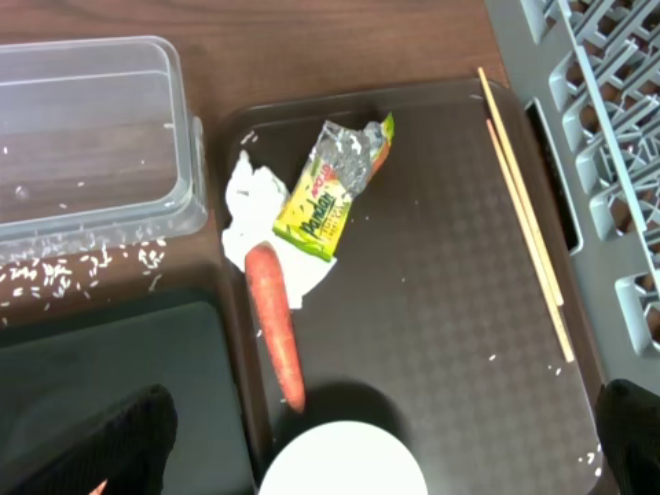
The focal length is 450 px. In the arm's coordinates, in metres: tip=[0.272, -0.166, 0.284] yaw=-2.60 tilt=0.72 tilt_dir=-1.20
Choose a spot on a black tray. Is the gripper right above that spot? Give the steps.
Black tray: at (433, 363)
Spot straight below the gripper: (333, 372)
Gap right in the picture ≈ 0.085 m
Gap up in the picture ≈ 0.009 m
Picture right, in the arm's axes = (cos(yaw), sin(yaw)) = (cos(-2.60), sin(-2.60)) = (-0.857, -0.516)
Picture up, in the arm's axes = (-sin(yaw), cos(yaw)) = (0.516, -0.857)
Move = gap right × picture right + gap up × picture up = 0.085 × (-0.857, -0.516) + 0.009 × (0.516, -0.857) = (-0.068, -0.052) m
New position = tip + move = (0.272, -0.166) + (-0.068, -0.052) = (0.204, -0.218) m
Distance to move = √((-0.068)² + (-0.052)²) = 0.086 m
Lined up (within 0.02 m)? 0.086 ≥ 0.02, so no
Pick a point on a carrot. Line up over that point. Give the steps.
Carrot: at (263, 261)
Spot straight below the gripper: (333, 372)
Gap right in the picture ≈ -0.060 m
Gap up in the picture ≈ 0.086 m
Picture right, in the arm's axes = (cos(yaw), sin(yaw)) = (cos(-2.60), sin(-2.60)) = (-0.857, -0.516)
Picture up, in the arm's axes = (-sin(yaw), cos(yaw)) = (0.516, -0.857)
Move = gap right × picture right + gap up × picture up = -0.060 × (-0.857, -0.516) + 0.086 × (0.516, -0.857) = (0.096, -0.043) m
New position = tip + move = (0.272, -0.166) + (0.096, -0.043) = (0.368, -0.209) m
Distance to move = √(0.096² + (-0.043)²) = 0.105 m
Already lined up (within 0.02 m)? 0.105 ≥ 0.02, so no
